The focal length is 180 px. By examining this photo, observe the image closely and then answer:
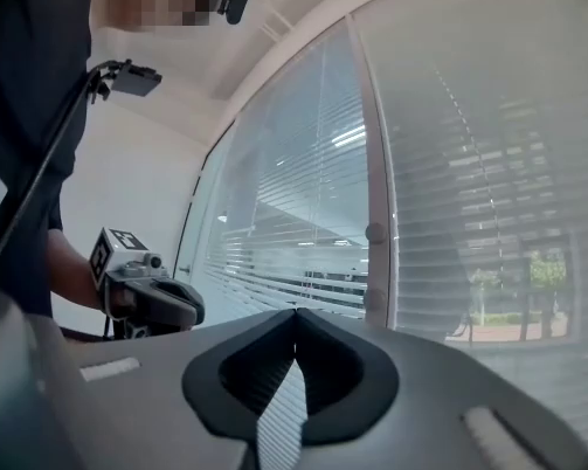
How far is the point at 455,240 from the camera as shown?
7.50 inches

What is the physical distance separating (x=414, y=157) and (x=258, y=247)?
48.5cm

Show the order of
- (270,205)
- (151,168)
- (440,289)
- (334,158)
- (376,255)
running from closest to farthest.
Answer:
(440,289) < (376,255) < (334,158) < (270,205) < (151,168)

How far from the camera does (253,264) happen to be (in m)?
0.572

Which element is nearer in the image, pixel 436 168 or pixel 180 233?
pixel 436 168

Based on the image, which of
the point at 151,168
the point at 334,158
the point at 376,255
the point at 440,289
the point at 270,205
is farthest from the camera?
the point at 151,168

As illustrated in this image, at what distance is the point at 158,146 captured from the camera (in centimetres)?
151.9

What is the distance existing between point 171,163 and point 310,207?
1.940 metres

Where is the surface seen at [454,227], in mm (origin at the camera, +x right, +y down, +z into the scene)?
(221, -7, 194)

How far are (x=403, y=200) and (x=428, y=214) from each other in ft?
0.159

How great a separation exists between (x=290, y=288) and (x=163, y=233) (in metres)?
1.730

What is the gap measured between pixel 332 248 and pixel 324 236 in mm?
37

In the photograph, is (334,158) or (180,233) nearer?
(334,158)

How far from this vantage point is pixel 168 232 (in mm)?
1597

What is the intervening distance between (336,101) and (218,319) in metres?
0.917

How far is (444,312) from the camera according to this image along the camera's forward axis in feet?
0.593

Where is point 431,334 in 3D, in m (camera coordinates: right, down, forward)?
(0.183, 0.138, 0.185)

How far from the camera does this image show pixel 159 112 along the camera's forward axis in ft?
4.894

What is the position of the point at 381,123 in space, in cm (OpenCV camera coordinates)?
(19.0, -24.1, 31.7)

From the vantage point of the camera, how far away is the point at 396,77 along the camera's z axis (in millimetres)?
299

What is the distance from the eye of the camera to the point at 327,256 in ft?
1.211

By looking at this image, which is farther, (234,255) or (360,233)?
(234,255)

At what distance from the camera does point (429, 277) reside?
0.683ft
